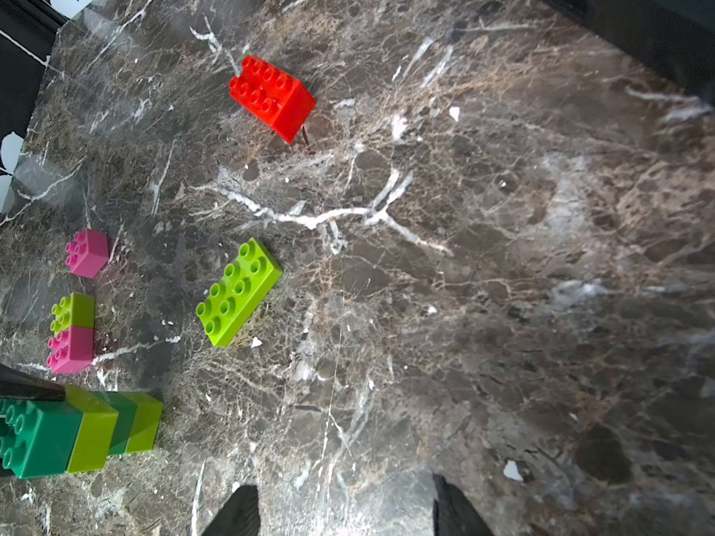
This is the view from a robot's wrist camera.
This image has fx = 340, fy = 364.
the single pink brick seen at column 87, row 253 vs the long lime brick seen at column 238, row 291 farther - The single pink brick
the single pink brick seen at column 87, row 253 aperture needed - 0.043 m
object length the long lime brick seen at column 238, row 291 - 0.065 m
